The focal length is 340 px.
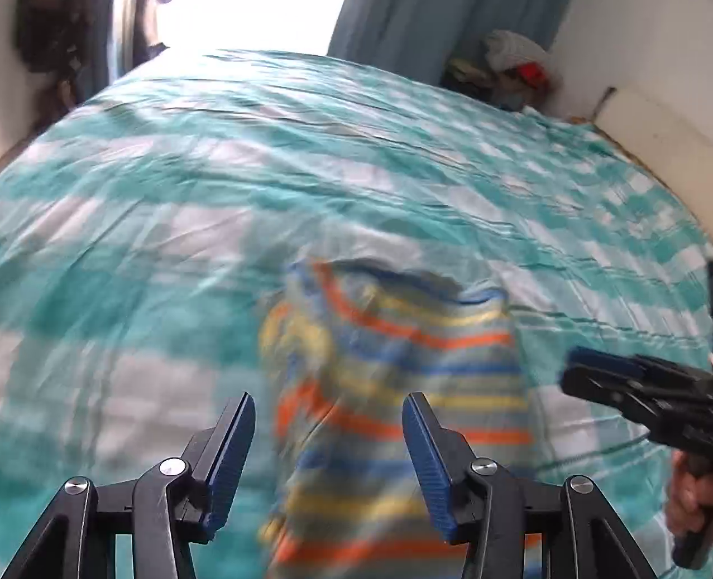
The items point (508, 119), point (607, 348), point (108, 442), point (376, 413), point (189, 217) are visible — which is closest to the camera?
point (108, 442)

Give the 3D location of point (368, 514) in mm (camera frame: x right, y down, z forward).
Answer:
(9, 127, 166)

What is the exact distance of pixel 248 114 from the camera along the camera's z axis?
52.0 centimetres

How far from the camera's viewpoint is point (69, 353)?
174 millimetres

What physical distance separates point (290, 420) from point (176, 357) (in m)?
0.087

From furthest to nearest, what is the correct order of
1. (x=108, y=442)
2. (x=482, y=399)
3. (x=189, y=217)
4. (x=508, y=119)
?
(x=508, y=119)
(x=189, y=217)
(x=482, y=399)
(x=108, y=442)

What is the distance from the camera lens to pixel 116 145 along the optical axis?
366 millimetres

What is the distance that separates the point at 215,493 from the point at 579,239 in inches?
29.38

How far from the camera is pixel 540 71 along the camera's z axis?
162.7 cm

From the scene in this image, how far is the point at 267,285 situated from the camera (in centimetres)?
27.1

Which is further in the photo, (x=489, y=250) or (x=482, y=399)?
(x=489, y=250)

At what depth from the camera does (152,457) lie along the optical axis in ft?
0.507

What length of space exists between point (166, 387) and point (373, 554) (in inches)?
6.32

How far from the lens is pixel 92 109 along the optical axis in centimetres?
44.8

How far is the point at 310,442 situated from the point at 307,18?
274.9 cm

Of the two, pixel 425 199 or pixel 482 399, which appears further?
pixel 425 199

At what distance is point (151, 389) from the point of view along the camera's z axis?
182mm

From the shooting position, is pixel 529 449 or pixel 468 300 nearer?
pixel 529 449

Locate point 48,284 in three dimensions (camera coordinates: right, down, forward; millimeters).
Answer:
(-253, -9, 201)

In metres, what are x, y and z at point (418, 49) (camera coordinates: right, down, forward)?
(0.406, -1.457, 1.706)

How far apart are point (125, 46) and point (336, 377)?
2.835 m

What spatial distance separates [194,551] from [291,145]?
485 millimetres

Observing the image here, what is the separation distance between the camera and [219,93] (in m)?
0.584
